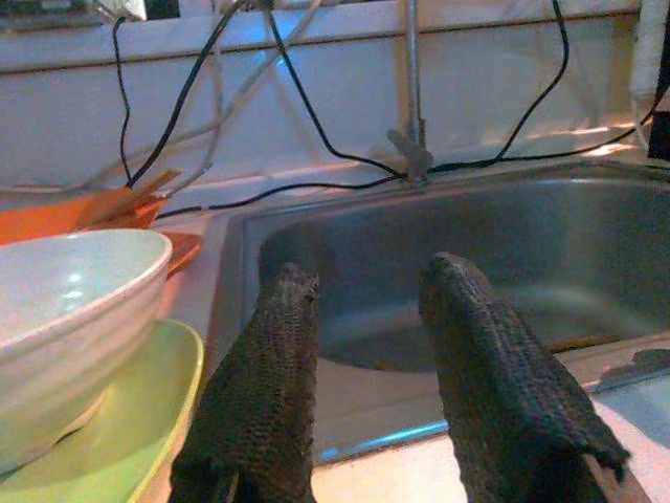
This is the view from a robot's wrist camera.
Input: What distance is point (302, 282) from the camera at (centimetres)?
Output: 8.9
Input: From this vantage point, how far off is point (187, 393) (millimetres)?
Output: 197
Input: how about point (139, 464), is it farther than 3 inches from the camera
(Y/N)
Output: Y
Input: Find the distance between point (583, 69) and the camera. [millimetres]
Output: 652
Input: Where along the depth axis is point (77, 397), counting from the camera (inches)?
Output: 6.0
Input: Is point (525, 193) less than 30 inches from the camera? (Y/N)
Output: Y
